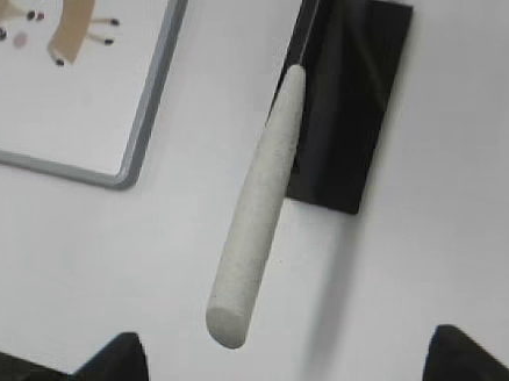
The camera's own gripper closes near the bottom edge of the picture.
Query: How far to the left or right of where the gripper is pointing is the knife handle located at 257,209?
Result: Left: 1.0 cm.
Query: How far is the knife handle located at 257,209 beyond where the jaws currently end, along the gripper axis?
Result: 13.1 cm.
